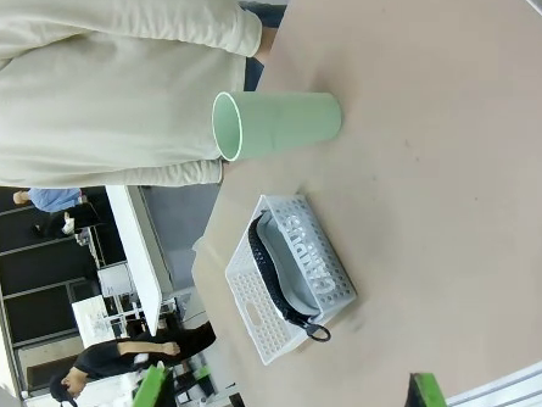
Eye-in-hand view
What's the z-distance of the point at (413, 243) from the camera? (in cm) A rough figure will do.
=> 50 centimeters
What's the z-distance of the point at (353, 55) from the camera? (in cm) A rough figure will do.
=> 53 centimeters
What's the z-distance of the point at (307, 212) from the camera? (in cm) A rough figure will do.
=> 64 centimeters
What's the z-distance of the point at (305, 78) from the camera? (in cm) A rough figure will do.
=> 62 centimeters
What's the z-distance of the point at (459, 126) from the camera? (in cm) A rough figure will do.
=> 42 centimeters
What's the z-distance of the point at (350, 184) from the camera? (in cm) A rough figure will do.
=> 58 centimeters
